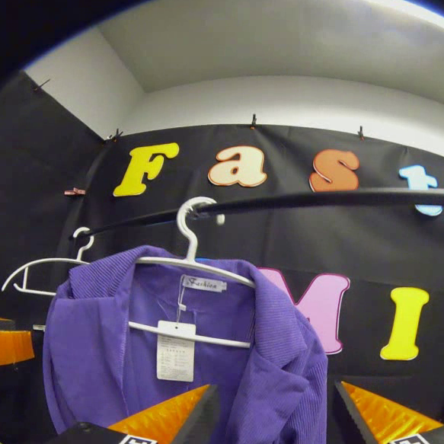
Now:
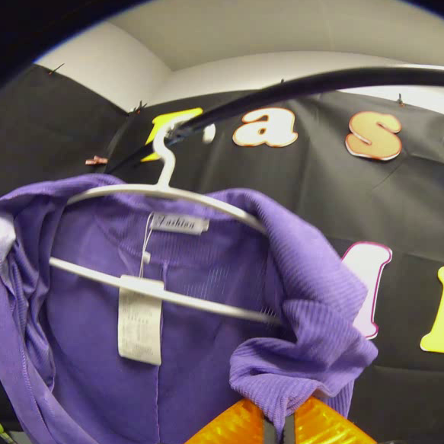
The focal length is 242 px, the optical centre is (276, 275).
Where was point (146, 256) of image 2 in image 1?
[182, 307]
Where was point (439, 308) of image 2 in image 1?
[394, 323]
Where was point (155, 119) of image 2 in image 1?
[133, 151]
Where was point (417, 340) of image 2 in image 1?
[377, 351]
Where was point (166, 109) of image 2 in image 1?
[143, 140]
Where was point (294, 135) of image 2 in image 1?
[264, 176]
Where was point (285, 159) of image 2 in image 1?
[255, 198]
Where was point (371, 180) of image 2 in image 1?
[331, 215]
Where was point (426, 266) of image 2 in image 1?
[380, 289]
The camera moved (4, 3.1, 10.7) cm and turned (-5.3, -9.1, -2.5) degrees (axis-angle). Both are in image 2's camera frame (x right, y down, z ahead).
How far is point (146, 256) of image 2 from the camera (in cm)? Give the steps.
In image 1: (182, 307)
Lens distortion: too large to triangulate
Depth by eye ~ 18.4 cm
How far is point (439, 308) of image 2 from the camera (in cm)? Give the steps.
In image 1: (394, 323)
Lens distortion: too large to triangulate
Depth by eye ~ 56.4 cm
